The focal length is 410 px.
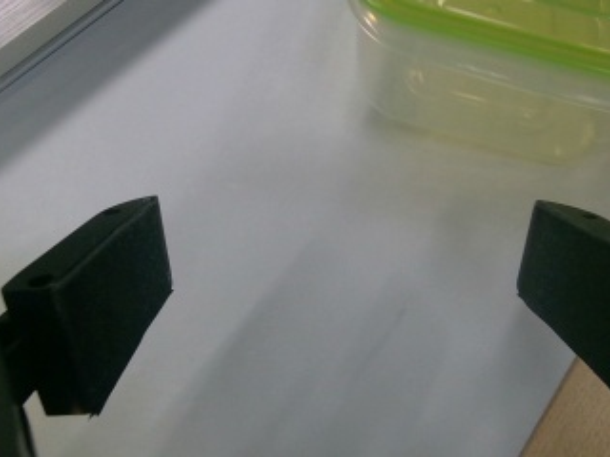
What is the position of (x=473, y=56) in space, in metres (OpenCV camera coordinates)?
(0.065, -0.067, 0.157)

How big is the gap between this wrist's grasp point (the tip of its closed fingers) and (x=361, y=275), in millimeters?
22

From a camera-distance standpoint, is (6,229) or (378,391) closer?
(378,391)

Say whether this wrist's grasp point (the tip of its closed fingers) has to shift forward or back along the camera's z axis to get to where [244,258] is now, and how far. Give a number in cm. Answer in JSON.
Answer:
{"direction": "forward", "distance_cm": 2.8}

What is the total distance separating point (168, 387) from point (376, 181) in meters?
0.095

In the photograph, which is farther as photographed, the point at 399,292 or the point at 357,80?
the point at 357,80

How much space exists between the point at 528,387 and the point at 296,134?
115 millimetres

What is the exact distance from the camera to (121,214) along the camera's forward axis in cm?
8.9

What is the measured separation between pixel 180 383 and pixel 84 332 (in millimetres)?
61

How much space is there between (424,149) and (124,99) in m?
0.130

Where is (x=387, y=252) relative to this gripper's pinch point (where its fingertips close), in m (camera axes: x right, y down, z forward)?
(0.014, 0.001, 0.022)

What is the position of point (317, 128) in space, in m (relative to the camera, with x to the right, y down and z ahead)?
(0.005, -0.039, 0.161)

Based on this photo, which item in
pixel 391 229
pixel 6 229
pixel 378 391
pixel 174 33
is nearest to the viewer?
pixel 378 391

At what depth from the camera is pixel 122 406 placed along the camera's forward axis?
12.3 cm

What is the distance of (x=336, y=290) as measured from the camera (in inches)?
5.13

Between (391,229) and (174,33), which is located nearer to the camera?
(391,229)

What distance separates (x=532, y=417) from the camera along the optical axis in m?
0.107

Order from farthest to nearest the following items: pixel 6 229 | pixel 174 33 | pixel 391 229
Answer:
pixel 174 33
pixel 6 229
pixel 391 229

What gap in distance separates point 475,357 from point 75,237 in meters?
0.105

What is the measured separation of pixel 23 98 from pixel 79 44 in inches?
1.46

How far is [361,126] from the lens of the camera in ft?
0.519

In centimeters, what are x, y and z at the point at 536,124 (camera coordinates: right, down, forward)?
(8.4, -3.8, 14.7)

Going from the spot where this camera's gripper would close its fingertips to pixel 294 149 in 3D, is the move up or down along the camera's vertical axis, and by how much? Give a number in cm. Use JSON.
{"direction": "up", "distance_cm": 3.7}

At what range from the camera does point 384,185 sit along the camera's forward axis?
145 millimetres

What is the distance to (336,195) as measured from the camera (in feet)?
0.480

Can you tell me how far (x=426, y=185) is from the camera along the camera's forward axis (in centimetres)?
14.3

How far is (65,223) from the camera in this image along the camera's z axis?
15.6 centimetres
